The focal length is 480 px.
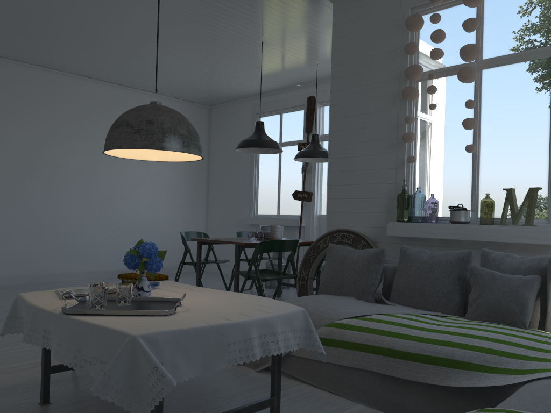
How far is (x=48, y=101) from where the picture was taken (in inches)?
322

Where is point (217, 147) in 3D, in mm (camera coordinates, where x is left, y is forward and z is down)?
(1279, 10450, -1492)

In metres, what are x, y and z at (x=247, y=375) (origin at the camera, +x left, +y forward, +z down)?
(0.22, 3.70, 1.25)

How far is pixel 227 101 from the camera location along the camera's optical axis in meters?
10.2

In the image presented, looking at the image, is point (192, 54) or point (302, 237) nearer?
point (192, 54)

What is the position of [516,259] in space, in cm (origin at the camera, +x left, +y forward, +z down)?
(-177, 350, 33)

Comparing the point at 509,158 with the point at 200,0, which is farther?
the point at 200,0

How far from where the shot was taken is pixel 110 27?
20.6 ft

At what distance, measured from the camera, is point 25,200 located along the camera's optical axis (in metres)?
7.95

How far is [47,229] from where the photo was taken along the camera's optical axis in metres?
8.21

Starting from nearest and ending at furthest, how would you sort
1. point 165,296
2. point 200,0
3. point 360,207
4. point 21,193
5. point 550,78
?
point 165,296 → point 550,78 → point 360,207 → point 200,0 → point 21,193

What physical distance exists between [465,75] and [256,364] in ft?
9.83

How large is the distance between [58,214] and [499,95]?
719cm

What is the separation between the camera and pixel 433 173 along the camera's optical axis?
4.50 meters

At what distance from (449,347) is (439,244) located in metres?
1.63

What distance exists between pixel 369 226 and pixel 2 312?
445cm

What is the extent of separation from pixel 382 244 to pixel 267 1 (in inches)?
118

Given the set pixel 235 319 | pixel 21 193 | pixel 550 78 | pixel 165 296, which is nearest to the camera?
pixel 235 319

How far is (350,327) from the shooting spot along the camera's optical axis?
3.39 metres

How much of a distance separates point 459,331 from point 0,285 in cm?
728

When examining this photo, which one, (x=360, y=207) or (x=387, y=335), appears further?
(x=360, y=207)

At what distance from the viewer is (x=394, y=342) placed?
311 centimetres

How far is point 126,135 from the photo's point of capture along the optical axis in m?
2.65
